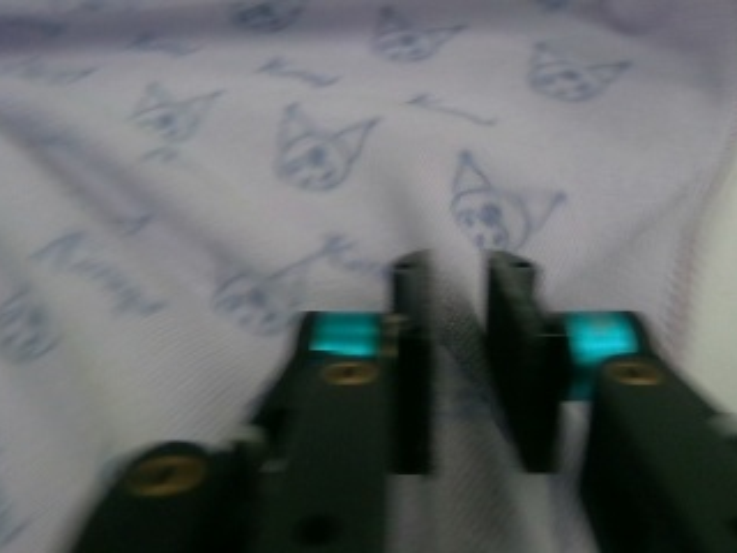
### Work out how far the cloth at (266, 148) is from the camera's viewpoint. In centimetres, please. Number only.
13.5

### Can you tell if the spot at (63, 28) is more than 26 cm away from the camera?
no

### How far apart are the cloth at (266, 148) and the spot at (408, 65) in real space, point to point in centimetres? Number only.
5.1

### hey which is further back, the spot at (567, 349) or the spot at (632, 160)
spot at (632, 160)

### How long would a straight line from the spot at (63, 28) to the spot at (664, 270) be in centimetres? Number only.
21.6

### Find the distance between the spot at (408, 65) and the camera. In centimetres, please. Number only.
14.9

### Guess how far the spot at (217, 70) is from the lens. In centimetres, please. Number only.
16.6

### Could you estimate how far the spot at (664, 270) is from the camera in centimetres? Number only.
11.3

